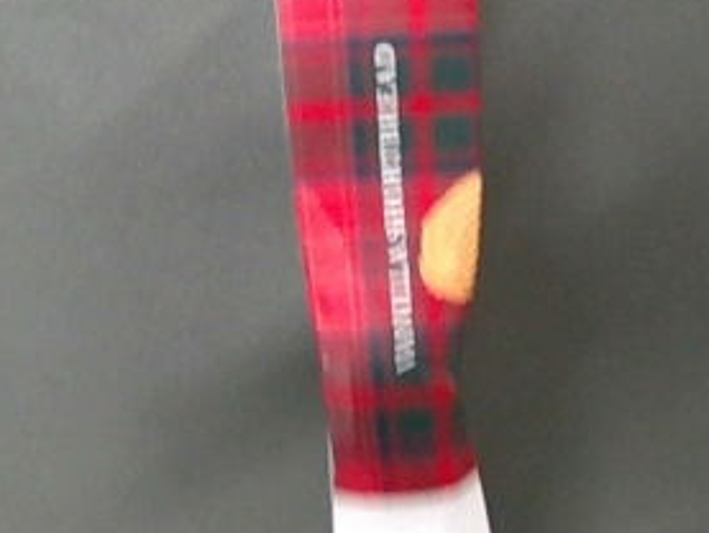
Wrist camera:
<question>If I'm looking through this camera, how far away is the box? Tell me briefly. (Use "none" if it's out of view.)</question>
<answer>21.6 centimeters or so.</answer>
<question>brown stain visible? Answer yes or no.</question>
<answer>no</answer>
